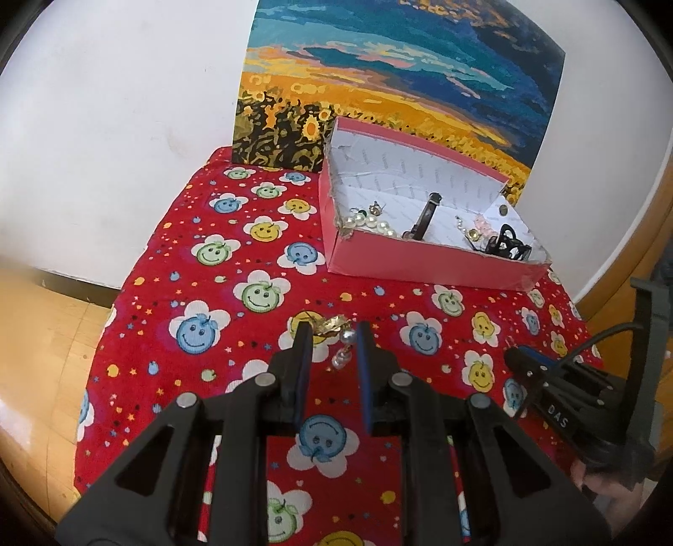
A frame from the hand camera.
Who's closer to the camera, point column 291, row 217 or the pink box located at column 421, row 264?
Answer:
Closer: the pink box located at column 421, row 264
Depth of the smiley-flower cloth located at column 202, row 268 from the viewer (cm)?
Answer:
It's roughly 18.1 cm from the lens.
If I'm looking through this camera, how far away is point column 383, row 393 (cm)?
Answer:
It's about 7.3 cm away.
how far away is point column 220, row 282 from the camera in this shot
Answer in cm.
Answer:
The depth is 17.7 cm.
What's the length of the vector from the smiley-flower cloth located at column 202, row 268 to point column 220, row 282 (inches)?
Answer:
0.8 in
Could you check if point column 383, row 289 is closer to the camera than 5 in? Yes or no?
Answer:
No
